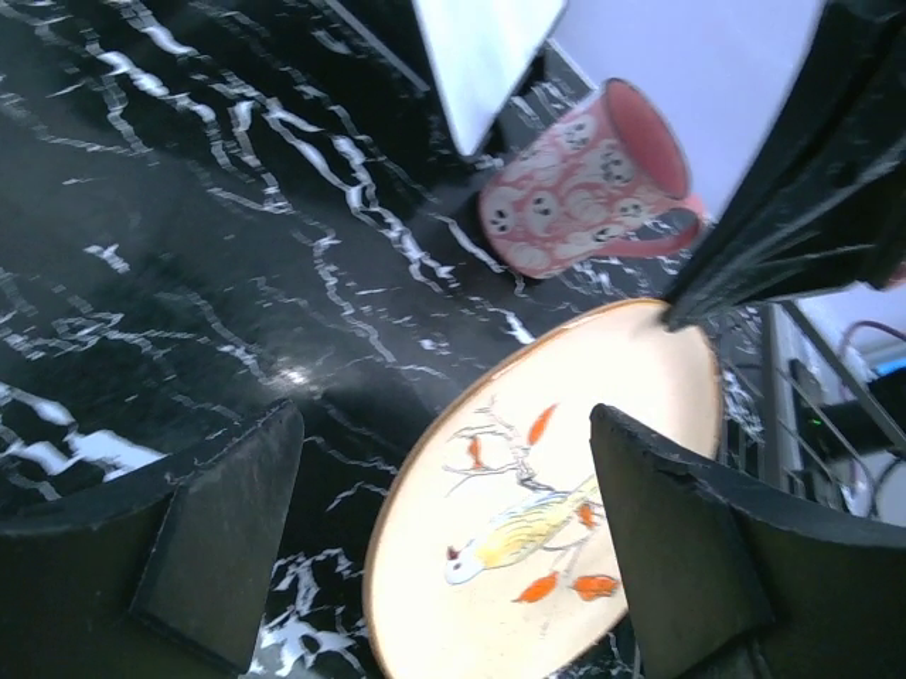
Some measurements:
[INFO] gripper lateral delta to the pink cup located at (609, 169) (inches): 3.5 to the right
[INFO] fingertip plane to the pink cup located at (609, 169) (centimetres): 20.2
